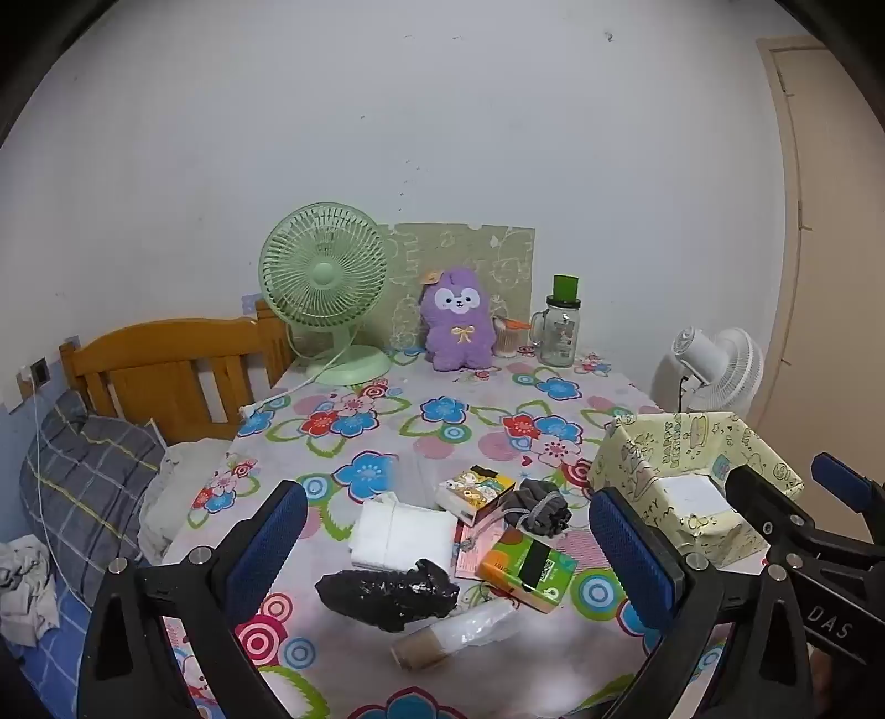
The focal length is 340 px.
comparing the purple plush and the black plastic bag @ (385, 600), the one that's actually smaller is the black plastic bag.
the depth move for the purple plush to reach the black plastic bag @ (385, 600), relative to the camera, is closer
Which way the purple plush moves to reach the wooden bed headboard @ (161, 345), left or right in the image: left.
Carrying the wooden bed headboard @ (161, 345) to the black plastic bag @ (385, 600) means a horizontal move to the right in the frame.
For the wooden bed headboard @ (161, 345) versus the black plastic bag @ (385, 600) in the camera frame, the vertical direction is up.
